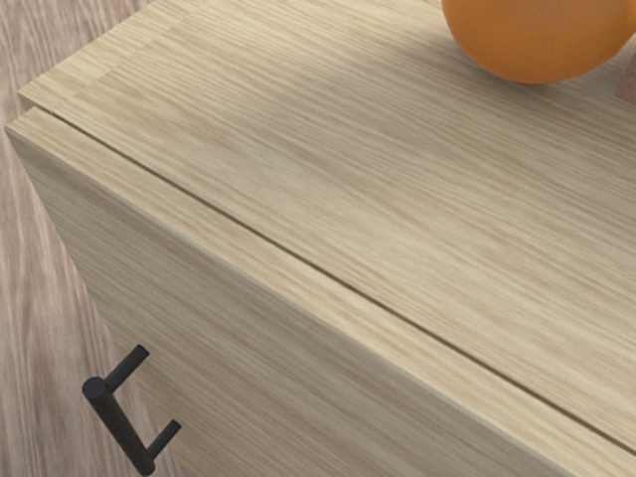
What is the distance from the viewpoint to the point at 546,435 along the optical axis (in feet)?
0.503

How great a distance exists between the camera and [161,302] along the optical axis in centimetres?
24.4

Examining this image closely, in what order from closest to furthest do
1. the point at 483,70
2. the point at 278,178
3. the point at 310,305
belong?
the point at 310,305
the point at 278,178
the point at 483,70

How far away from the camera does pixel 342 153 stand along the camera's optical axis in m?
0.210

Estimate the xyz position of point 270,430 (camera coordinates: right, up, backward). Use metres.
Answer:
(-0.021, -0.085, -0.276)

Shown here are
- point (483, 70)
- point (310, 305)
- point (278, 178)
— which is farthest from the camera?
point (483, 70)

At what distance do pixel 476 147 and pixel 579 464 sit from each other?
0.106 m

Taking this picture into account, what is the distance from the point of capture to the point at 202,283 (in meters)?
0.204

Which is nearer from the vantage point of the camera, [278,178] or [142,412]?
[278,178]

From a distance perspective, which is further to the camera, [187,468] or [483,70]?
[187,468]

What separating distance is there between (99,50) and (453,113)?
136 millimetres

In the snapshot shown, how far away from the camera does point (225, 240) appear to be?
18.8cm

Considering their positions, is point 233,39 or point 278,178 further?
point 233,39

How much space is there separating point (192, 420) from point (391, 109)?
0.747 feet

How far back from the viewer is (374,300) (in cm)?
17.7

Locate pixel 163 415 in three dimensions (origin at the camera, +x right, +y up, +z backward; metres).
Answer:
(-0.100, -0.115, -0.405)

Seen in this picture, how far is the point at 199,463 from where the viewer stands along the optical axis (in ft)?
1.472

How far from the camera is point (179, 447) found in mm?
453

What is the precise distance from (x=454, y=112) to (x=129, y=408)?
1.393ft

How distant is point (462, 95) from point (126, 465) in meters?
0.423

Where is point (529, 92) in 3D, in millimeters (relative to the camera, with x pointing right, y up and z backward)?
(78, 54, -230)

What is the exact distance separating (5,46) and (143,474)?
26.93 inches

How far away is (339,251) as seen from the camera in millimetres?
186
